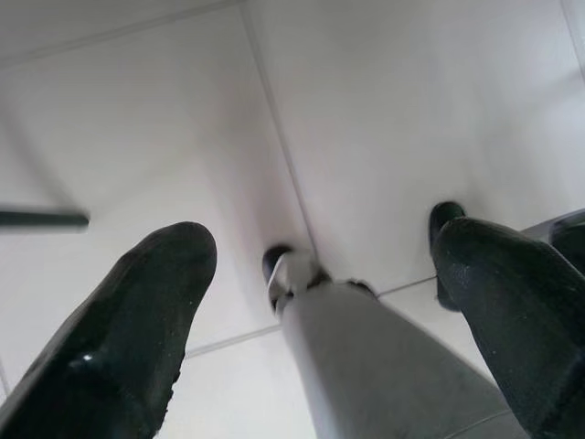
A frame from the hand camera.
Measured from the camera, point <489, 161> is 644 mm away.
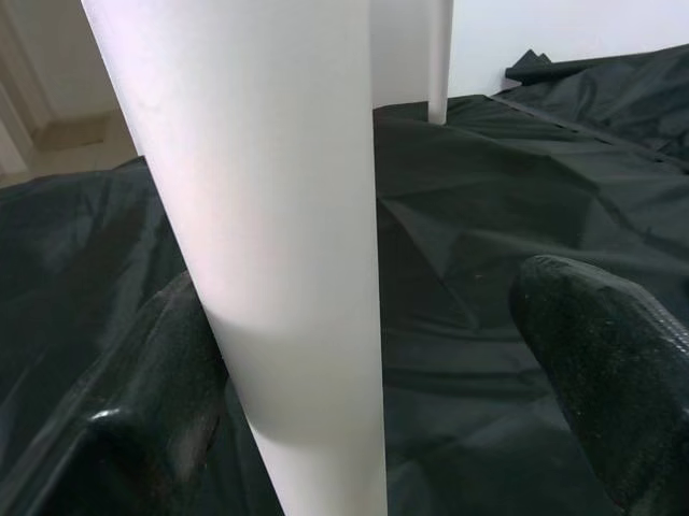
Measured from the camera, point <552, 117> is 632 mm away.
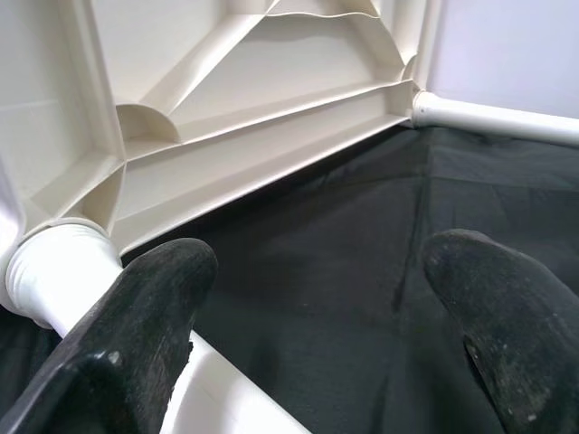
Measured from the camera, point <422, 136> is 490 mm away.
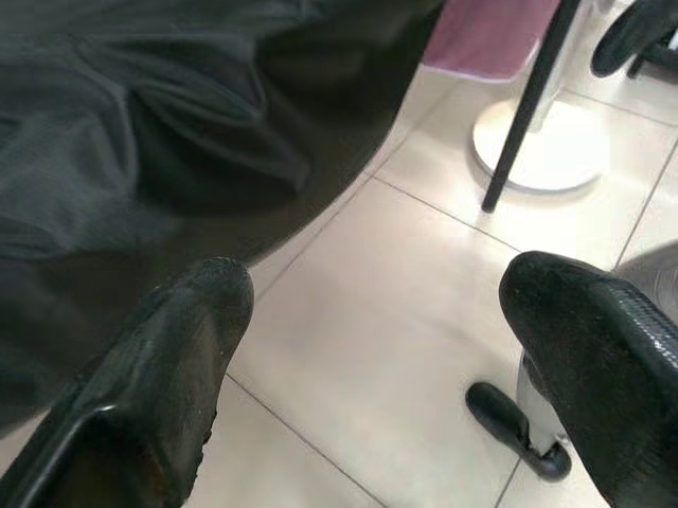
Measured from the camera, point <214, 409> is 83 mm away.
